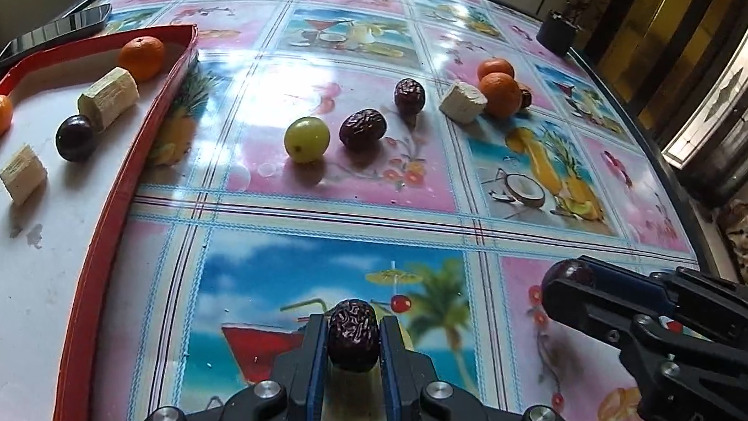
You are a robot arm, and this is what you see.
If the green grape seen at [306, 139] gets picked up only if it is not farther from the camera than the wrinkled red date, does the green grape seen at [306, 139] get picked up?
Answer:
no
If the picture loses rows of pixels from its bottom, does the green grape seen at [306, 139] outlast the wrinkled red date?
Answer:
yes
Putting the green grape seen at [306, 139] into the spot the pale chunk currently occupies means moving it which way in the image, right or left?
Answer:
right
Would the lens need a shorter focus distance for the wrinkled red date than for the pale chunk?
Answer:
yes
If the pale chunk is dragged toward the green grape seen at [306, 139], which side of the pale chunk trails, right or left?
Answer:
right
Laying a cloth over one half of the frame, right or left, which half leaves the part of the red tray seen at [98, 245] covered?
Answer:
left
